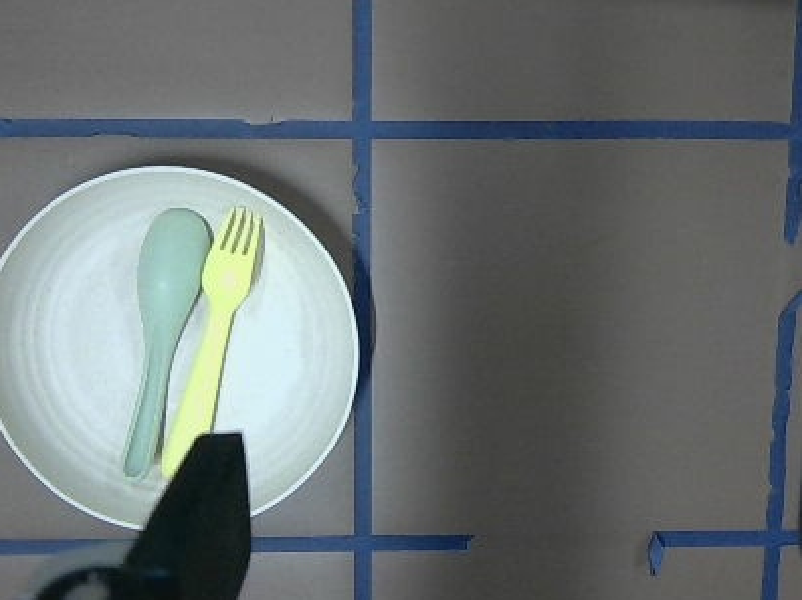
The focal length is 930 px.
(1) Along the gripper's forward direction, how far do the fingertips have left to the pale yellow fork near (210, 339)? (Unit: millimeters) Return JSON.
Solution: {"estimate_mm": 317}
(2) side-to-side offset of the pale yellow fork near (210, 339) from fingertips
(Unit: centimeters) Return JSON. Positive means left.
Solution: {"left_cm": 14.8}
